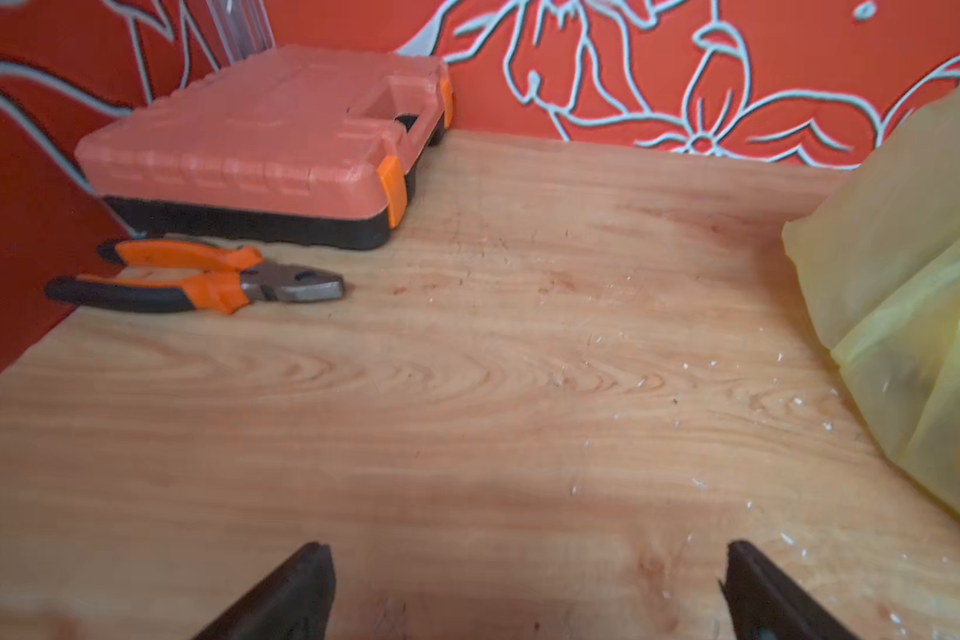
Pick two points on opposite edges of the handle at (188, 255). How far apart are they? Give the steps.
Real size ≈ 10.9 cm
Opposite edges: (97, 249), (262, 260)
Size in pixels = √((262 - 97)² + (260 - 249)²) = 165 px
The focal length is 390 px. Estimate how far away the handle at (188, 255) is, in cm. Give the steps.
Depth = focal length · real size / size in pixels = 390 · 10.9 / 165 = 25.8 cm
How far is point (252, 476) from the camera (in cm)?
17.5
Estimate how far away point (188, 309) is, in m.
0.231
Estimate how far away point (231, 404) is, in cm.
19.8
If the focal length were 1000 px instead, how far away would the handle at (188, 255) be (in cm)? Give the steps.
Depth = focal length · real size / size in pixels = 1000 · 10.9 / 165 = 66.1 cm
